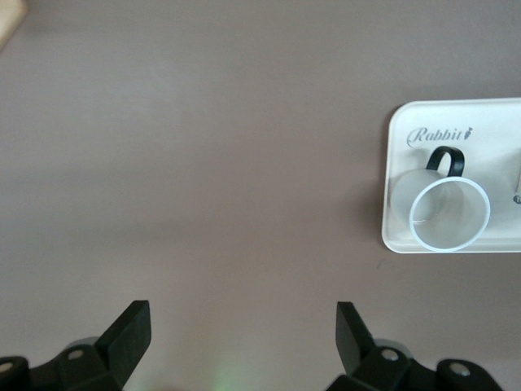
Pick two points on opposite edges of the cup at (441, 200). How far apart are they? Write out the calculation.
True size ≈ 11.2 cm
Edges: (417, 169), (473, 240)
Size in pixels = √((473 − 417)² + (240 − 169)²) = 90 px
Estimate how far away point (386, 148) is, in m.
0.450
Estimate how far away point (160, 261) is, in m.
0.517
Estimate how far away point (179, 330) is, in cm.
55.0
